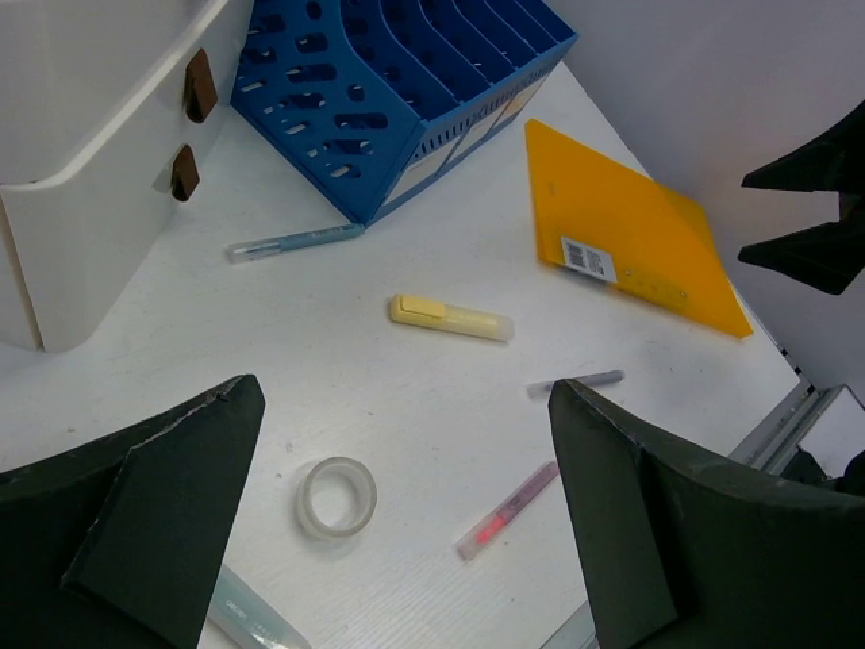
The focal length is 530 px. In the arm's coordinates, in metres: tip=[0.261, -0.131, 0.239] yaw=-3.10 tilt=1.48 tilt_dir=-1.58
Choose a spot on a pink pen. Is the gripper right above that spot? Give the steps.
Pink pen: pixel (510, 509)
Spot straight below the gripper: (250, 541)
Offset right in the picture ≈ 0.188 m
Offset up in the picture ≈ 0.041 m
Picture right, in the arm's axes = (cos(yaw), sin(yaw)) = (cos(-3.10), sin(-3.10)) = (-0.999, -0.042)
Picture up, in the arm's axes = (-sin(yaw), cos(yaw)) = (0.042, -0.999)
Move = offset right × picture right + offset up × picture up = 0.188 × (-0.999, -0.042) + 0.041 × (0.042, -0.999) = (-0.186, -0.049) m
Target = tip + move = (0.261, -0.131) + (-0.186, -0.049) = (0.075, -0.180) m
Length of the move = √((-0.186)² + (-0.049)²) = 0.192 m
Lined up (within 0.02 m)? 0.192 ≥ 0.02, so no
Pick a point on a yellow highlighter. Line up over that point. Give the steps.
Yellow highlighter: pixel (453, 318)
Spot straight below the gripper: (250, 541)
Offset right in the picture ≈ 0.133 m
Offset up in the picture ≈ 0.191 m
Picture right, in the arm's axes = (cos(yaw), sin(yaw)) = (cos(-3.10), sin(-3.10)) = (-0.999, -0.042)
Picture up, in the arm's axes = (-sin(yaw), cos(yaw)) = (0.042, -0.999)
Move = offset right × picture right + offset up × picture up = 0.133 × (-0.999, -0.042) + 0.191 × (0.042, -0.999) = (-0.125, -0.196) m
Target = tip + move = (0.261, -0.131) + (-0.125, -0.196) = (0.136, -0.327) m
Length of the move = √((-0.125)² + (-0.196)²) = 0.232 m
Lined up before moving (within 0.02 m)? 0.232 ≥ 0.02, so no
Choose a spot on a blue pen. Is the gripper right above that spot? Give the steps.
Blue pen: pixel (295, 244)
Spot straight below the gripper: (250, 541)
Offset right in the picture ≈ -0.007 m (as if seen from straight overhead; perspective puts the point's pixel right of the landing spot)
Offset up in the picture ≈ 0.224 m
Picture right, in the arm's axes = (cos(yaw), sin(yaw)) = (cos(-3.10), sin(-3.10)) = (-0.999, -0.042)
Picture up, in the arm's axes = (-sin(yaw), cos(yaw)) = (0.042, -0.999)
Move = offset right × picture right + offset up × picture up = -0.007 × (-0.999, -0.042) + 0.224 × (0.042, -0.999) = (0.016, -0.223) m
Target = tip + move = (0.261, -0.131) + (0.016, -0.223) = (0.277, -0.354) m
Length of the move = √(0.016² + (-0.223)²) = 0.224 m
Lined up (within 0.02 m)? 0.224 ≥ 0.02, so no
